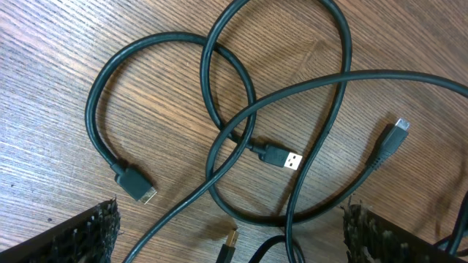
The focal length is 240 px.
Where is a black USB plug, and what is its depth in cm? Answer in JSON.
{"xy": [130, 179], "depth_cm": 15.4}
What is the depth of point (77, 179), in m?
0.156
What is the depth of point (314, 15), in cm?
15.2
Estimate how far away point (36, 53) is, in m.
0.131
